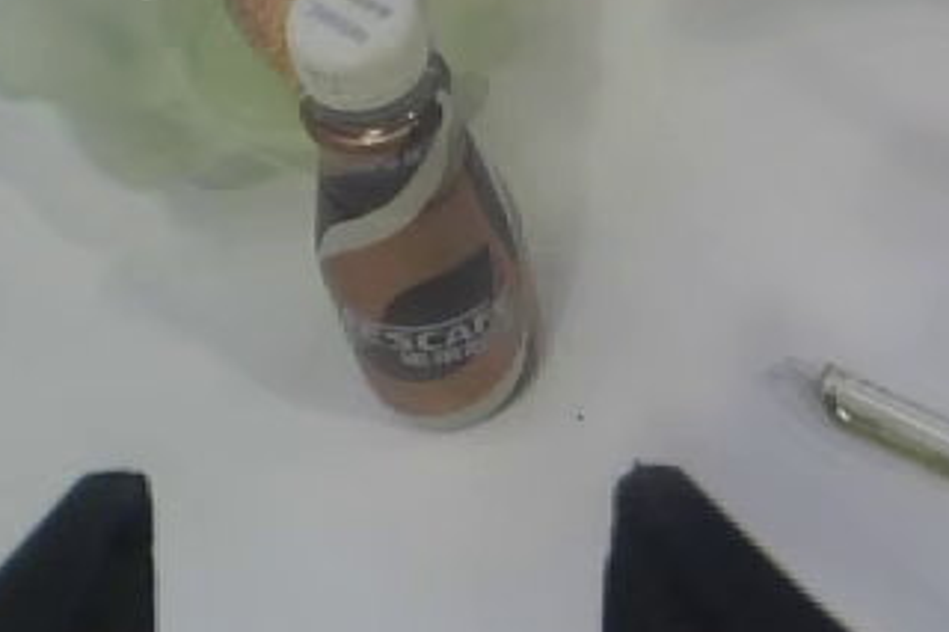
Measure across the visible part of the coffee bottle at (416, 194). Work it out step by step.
True span: about 4.7 cm
Opposite edges: (318, 216), (495, 178)
Span in pixels = sqrt((495 - 318)^2 + (216 - 178)^2) = 181 px
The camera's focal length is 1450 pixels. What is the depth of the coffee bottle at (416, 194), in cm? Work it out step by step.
Depth = focal length * true span / span in pixels = 1450 * 4.7 / 181 = 37.7 cm
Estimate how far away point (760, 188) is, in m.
0.476
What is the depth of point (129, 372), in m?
0.487
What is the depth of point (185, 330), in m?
0.492
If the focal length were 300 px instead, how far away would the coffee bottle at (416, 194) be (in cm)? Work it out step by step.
Depth = focal length * true span / span in pixels = 300 * 4.7 / 181 = 7.8 cm
